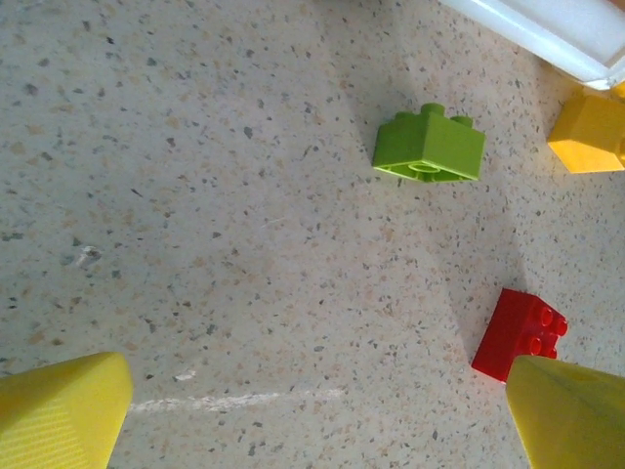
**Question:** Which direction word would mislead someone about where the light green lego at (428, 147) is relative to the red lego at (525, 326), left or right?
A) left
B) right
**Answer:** B

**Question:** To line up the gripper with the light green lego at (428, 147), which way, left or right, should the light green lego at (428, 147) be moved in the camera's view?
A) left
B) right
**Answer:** A

